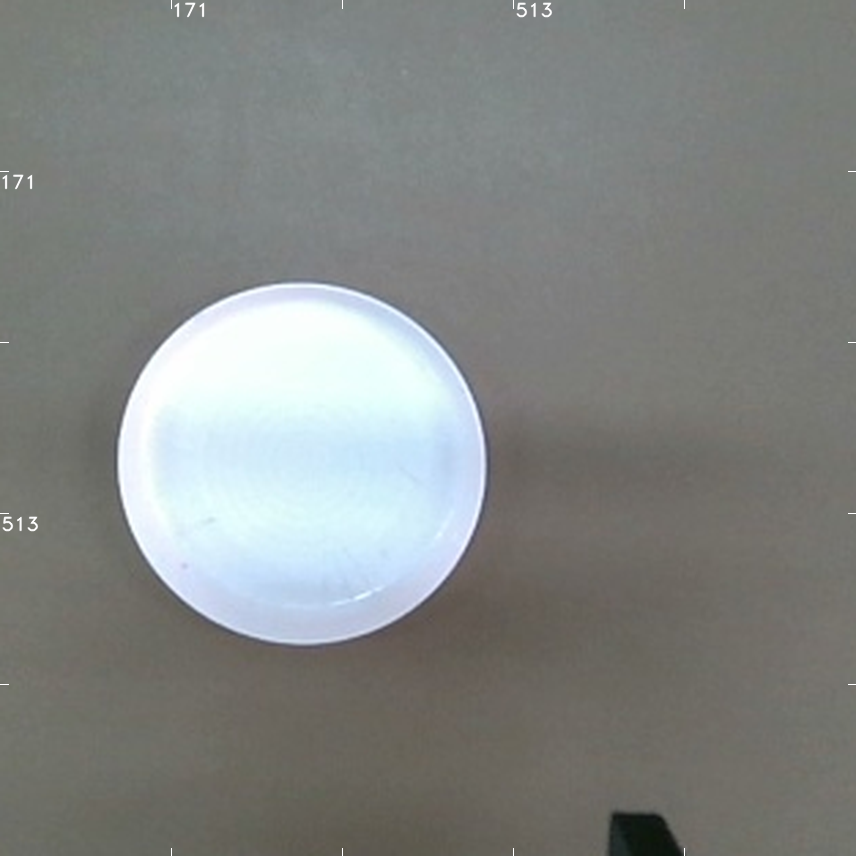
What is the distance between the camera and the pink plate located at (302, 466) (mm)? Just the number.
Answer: 546
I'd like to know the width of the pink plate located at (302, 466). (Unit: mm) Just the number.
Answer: 186
